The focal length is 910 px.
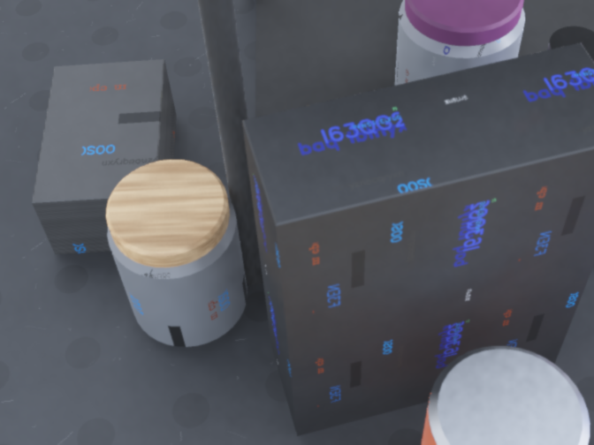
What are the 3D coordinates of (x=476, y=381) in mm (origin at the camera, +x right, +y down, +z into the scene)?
(86, 76, 437)

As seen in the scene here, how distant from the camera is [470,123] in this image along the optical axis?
39.7 cm

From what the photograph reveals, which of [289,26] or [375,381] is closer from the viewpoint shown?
[375,381]

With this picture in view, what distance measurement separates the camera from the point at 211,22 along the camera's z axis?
422 millimetres

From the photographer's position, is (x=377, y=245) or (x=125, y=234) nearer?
(x=377, y=245)

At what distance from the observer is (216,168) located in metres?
0.67

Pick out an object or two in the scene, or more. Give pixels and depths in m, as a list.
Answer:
- jar [178,252]: 0.496 m
- box [98,145]: 0.605 m

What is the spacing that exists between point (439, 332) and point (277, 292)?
0.10 m

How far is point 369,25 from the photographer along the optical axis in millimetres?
741

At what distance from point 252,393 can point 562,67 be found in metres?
0.27

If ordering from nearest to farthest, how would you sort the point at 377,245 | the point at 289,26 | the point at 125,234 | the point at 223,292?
the point at 377,245, the point at 125,234, the point at 223,292, the point at 289,26

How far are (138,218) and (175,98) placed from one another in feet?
0.73

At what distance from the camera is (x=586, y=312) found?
22.94 inches

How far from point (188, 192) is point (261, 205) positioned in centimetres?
11.8

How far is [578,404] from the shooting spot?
428 mm

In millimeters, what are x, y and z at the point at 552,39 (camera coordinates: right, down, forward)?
(147, -105, 526)

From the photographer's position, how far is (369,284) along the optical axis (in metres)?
0.42

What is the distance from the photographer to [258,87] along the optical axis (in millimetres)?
704
